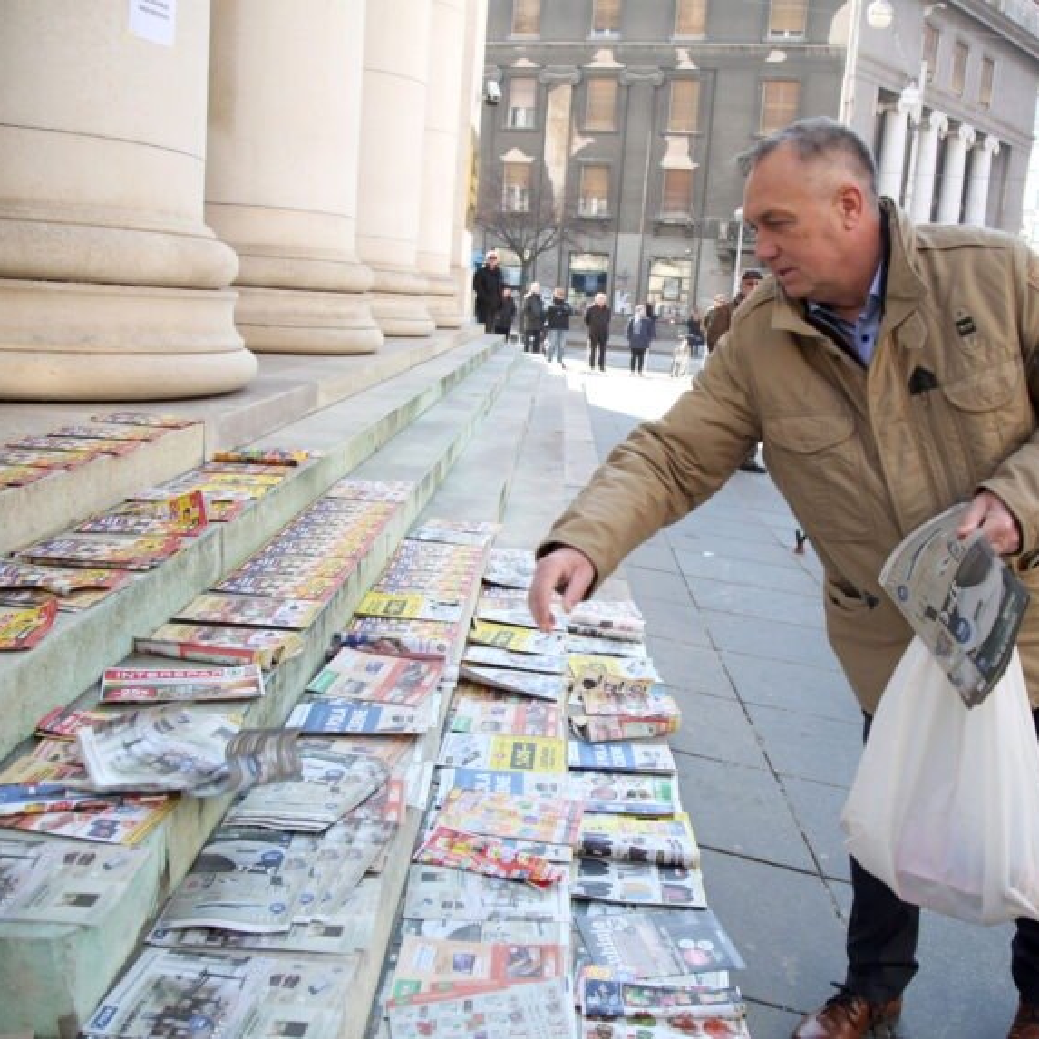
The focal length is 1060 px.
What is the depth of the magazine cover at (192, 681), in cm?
249.8
